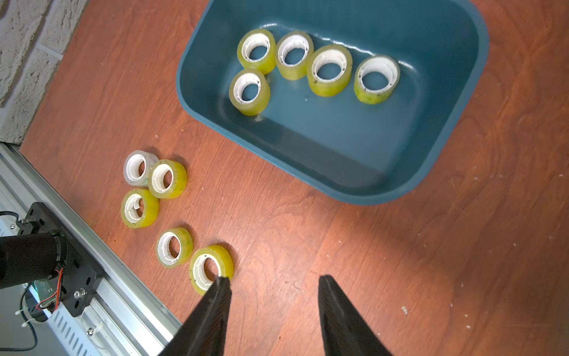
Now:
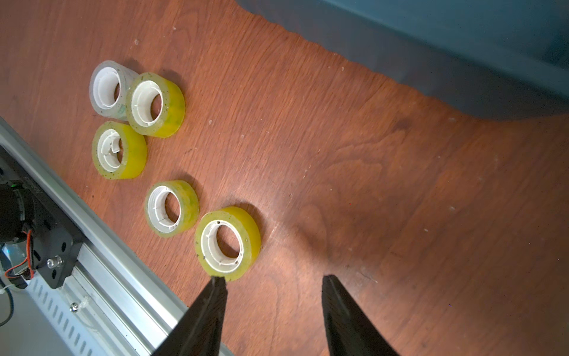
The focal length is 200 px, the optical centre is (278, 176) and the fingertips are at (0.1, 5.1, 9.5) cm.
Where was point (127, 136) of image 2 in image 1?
[147, 198]
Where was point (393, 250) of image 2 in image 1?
[311, 269]
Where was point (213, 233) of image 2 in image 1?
[201, 263]
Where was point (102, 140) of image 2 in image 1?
[128, 201]
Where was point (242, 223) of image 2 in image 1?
[220, 256]
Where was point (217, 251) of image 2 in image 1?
[203, 276]
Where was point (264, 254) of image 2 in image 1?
[235, 277]
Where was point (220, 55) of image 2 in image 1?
[210, 148]
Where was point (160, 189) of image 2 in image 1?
[167, 234]
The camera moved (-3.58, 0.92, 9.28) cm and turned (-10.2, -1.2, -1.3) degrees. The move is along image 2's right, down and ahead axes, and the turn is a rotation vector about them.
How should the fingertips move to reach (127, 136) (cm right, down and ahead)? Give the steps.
Match in image 1: (147, 198)
Lens distortion: small
With the camera's turn undone = (147, 198) rotated by (10.2, 1.2, 1.3) degrees = (153, 159)
Shift in x = 153 - 127 = 26 px
Pixels from centre = 153 - 278 = -125 px
Depth = (focal length × move right - pixels from centre × move ahead) / shift = (200 × (-3.58) - (-125) × 9.28) / 26 = (-716 - (-1160)) / 26 = 444 / 26 = 17.1 cm
Right of the camera ≈ -12.9 cm
Down from the camera ≈ -3.2 cm
Offset = (right, down, depth) - fingertips = (-12.9, -3.2, 17.1) - (0.1, 5.1, 9.5) = (-13.0, -8.3, 7.6) cm
Between the fingers? no
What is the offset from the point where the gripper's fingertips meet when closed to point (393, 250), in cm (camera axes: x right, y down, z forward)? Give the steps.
Match in image 1: (311, 269)
Lens distortion: small
With the camera's turn undone = (311, 269) rotated by (10.2, 1.2, 1.3) degrees = (312, 230)
Shift in x = 312 - 393 = -81 px
Pixels from centre = 312 - 278 = 34 px
Depth = (focal length × move right - pixels from centre × move ahead) / shift = (200 × (-3.58) - 34 × 9.28) / (-81) = (-716 - 315.52) / (-81) = -1031.52 / (-81) = 12.7 cm
Right of the camera ≈ 7.4 cm
Down from the camera ≈ 4.4 cm
Offset = (right, down, depth) - fingertips = (7.4, 4.4, 12.7) - (0.1, 5.1, 9.5) = (7.3, -0.7, 3.2) cm
Between the fingers? no
